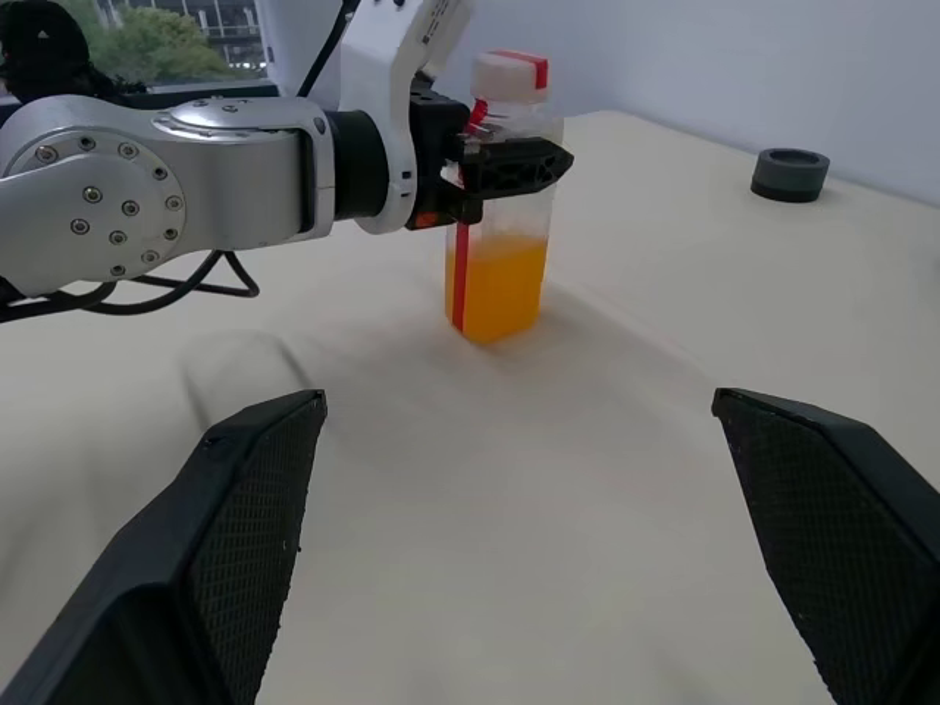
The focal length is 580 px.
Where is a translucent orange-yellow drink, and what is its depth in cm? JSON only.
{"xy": [497, 270], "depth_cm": 34.7}
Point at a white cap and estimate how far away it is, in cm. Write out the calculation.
Pixel: (507, 77)
Opposite edges: (473, 73), (547, 79)
Apparent size = √((547 - 473)² + (79 - 73)²) = 74 px
Physical size ≈ 3.5 cm
Distance from the camera = focal length · physical size / apparent size = 580 · 3.5 / 74 = 27.4 cm
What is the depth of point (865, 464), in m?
0.069
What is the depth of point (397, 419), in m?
0.303
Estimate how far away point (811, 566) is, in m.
0.076
